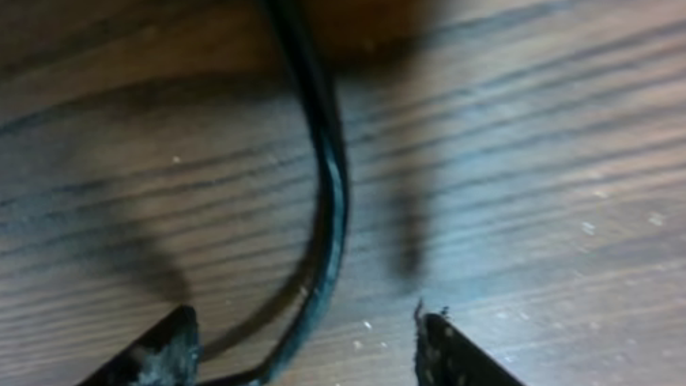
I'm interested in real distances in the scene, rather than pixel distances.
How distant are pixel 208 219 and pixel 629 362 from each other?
135 mm

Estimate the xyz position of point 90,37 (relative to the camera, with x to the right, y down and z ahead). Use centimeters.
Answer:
(-3.2, -2.0, 5.4)

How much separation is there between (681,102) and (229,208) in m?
0.075

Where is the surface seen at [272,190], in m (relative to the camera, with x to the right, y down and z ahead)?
(-0.012, 0.000, 0.077)

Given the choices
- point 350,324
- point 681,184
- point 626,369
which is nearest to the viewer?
point 681,184

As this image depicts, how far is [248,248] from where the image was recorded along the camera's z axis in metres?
0.088

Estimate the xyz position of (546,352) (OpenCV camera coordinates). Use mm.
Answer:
(58, 46, 132)

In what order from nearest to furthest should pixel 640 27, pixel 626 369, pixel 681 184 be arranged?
pixel 640 27 → pixel 681 184 → pixel 626 369

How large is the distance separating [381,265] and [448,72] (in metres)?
0.046

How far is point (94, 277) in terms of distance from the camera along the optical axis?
9.1 cm

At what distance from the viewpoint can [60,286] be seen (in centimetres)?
9.2

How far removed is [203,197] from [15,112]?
31 millimetres

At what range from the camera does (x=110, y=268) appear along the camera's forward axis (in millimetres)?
89

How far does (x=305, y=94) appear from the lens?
0.062 m

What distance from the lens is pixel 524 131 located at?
0.072m

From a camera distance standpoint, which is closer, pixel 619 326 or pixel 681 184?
pixel 681 184

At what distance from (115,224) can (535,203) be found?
0.256 feet

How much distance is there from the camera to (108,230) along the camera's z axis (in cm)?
8.1

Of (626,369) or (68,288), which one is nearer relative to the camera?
(68,288)

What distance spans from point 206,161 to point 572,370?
0.132m

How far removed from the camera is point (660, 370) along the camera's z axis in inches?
5.78

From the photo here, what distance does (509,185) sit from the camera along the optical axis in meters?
0.080

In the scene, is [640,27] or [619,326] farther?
[619,326]
